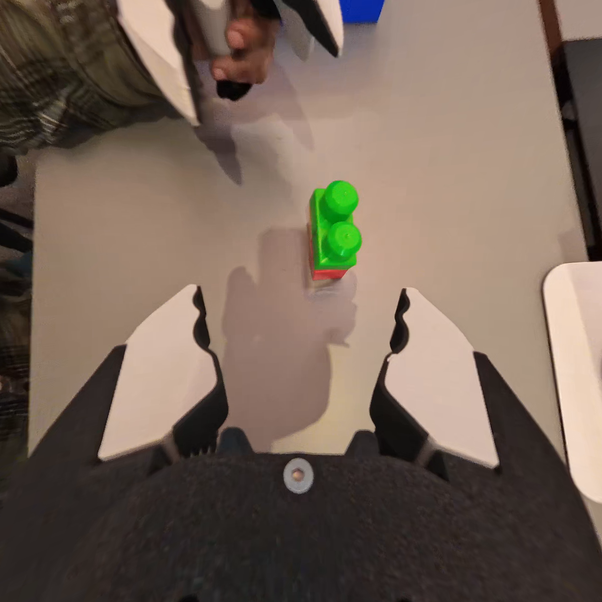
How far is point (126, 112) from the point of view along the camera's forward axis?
0.900ft

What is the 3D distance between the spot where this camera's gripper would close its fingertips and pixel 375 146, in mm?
224

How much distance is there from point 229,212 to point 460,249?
0.815 feet

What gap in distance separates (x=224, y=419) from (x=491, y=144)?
36.9 cm

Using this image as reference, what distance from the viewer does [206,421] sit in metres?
0.068

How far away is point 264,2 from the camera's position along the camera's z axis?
15.5 cm

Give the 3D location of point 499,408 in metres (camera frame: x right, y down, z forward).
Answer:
(0.052, 0.028, 0.066)

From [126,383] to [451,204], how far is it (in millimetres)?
315

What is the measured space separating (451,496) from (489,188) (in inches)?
12.76

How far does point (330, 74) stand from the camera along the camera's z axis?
0.287 meters

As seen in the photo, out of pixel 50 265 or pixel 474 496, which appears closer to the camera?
pixel 474 496

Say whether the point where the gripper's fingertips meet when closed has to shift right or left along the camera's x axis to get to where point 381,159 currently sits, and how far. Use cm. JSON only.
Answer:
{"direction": "right", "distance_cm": 8.8}

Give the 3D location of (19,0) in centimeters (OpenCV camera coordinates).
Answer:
(-21.2, -22.6, 19.0)

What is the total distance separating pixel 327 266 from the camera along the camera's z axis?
0.667ft

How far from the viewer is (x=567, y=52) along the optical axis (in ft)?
0.932

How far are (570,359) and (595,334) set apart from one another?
36 mm

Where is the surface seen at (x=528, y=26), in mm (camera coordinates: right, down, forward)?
(260, -314, 289)

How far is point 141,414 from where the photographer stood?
6.3 cm

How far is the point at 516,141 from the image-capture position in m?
0.275

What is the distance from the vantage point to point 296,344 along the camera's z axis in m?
0.257

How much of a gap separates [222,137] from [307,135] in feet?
0.308

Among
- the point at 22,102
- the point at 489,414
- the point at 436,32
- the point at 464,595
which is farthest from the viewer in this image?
the point at 436,32

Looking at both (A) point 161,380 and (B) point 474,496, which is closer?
(B) point 474,496

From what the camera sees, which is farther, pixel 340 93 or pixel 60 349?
pixel 340 93

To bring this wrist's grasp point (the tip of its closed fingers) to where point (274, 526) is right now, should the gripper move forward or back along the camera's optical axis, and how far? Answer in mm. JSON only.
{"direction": "back", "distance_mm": 101}

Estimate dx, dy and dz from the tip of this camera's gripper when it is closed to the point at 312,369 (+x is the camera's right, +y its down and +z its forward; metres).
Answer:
(0.012, 0.078, 0.111)

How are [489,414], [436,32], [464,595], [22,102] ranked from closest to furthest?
[464,595] < [489,414] < [22,102] < [436,32]
